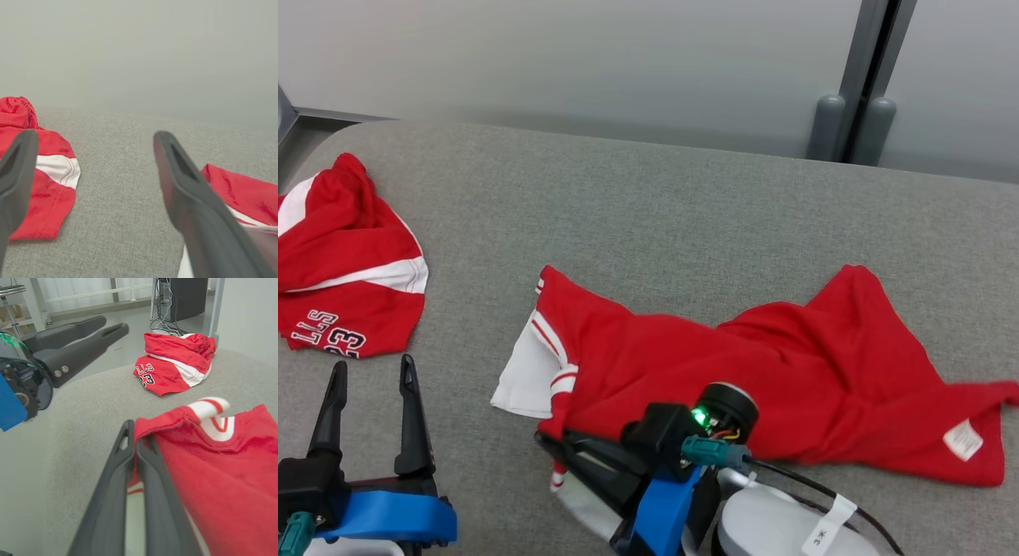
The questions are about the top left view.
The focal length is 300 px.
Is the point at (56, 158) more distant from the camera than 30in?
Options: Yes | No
No
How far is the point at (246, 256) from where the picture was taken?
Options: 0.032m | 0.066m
0.066m
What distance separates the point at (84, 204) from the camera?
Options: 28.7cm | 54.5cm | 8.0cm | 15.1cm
28.7cm
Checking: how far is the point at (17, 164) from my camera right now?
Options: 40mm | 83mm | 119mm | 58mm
83mm
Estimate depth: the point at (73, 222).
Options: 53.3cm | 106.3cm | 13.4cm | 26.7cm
26.7cm
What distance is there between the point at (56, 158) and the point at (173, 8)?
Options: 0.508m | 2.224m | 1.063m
0.508m
